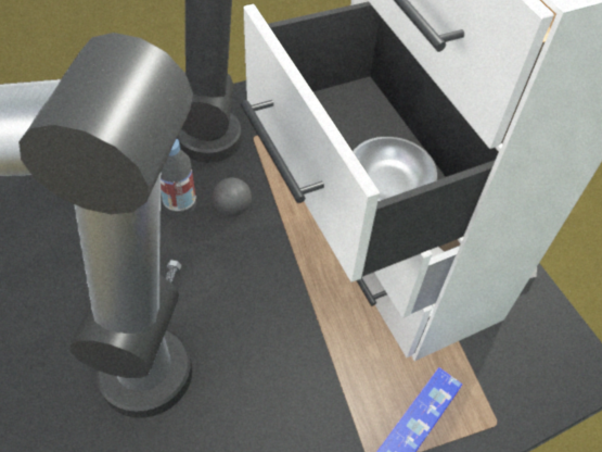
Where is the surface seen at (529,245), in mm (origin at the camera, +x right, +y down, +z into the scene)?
(303, 25, 826)

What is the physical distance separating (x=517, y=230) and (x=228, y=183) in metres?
0.519

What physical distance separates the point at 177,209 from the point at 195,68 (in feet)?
0.781

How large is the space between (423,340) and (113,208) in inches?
21.63

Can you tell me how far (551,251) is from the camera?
2185 mm

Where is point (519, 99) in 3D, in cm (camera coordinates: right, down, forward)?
(19.5, -11.3, 55.9)

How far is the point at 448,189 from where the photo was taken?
2.079ft

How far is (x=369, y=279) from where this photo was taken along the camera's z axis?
1025 mm

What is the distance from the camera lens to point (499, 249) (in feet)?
2.591

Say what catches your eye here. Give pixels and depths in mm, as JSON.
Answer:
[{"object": "box", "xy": [414, 426], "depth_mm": 888}, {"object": "bottle", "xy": [178, 183], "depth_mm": 1072}, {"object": "bowl", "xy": [395, 165], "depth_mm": 790}, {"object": "ball", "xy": [231, 197], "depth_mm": 1095}]

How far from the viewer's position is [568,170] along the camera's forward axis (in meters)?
0.700

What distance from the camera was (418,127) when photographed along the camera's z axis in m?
0.811

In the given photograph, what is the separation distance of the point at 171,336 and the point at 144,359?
7.32 inches

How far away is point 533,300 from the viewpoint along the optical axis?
3.489ft

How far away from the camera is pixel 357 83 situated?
0.883m
